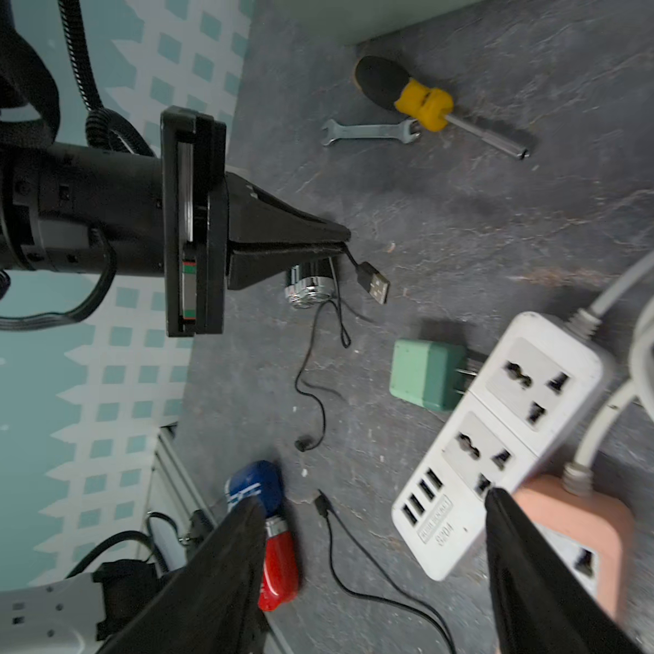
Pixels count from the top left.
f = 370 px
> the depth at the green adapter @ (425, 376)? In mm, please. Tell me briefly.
Looking through the camera, the green adapter @ (425, 376) is about 243 mm away.
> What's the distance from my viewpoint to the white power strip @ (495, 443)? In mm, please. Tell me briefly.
In camera coordinates, the white power strip @ (495, 443) has a depth of 201 mm.
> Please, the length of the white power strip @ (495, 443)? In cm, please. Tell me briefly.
The maximum extent of the white power strip @ (495, 443) is roughly 15.7 cm.
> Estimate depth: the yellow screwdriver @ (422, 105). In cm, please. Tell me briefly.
The distance between the lens and the yellow screwdriver @ (422, 105) is 26.7 cm.
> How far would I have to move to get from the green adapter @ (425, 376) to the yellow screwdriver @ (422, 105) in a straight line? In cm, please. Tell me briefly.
The green adapter @ (425, 376) and the yellow screwdriver @ (422, 105) are 18.2 cm apart.
